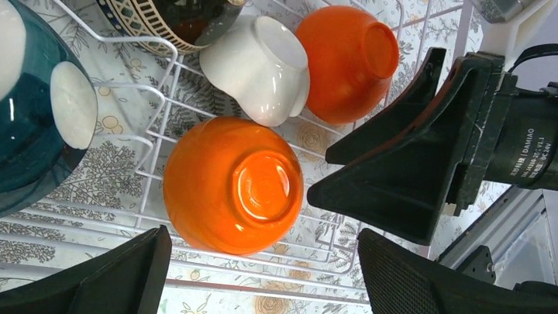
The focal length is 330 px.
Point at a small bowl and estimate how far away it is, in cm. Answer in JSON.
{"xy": [191, 22], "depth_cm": 19.3}
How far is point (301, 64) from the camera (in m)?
0.255
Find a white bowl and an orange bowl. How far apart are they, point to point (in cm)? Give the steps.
White bowl: pixel (254, 63), depth ≈ 23.7 cm
Orange bowl: pixel (232, 182), depth ≈ 21.9 cm
Gap in the image plane ≈ 8.6 cm
Depth gap = 23.7 - 21.9 = 1.8 cm
Total distance = √(gap in the image plane² + depth gap²) = √(8.6² + 1.8²) = 8.8 cm
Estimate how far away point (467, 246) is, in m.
0.504
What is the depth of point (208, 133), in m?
0.235
